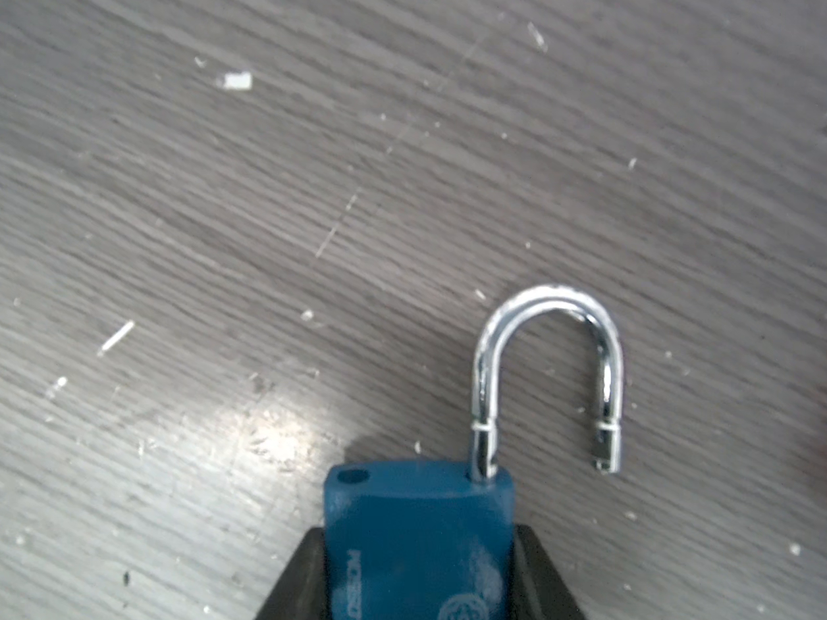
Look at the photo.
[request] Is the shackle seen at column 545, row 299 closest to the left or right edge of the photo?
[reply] right
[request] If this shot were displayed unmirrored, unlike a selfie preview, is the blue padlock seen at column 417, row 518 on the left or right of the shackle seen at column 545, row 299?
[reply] left
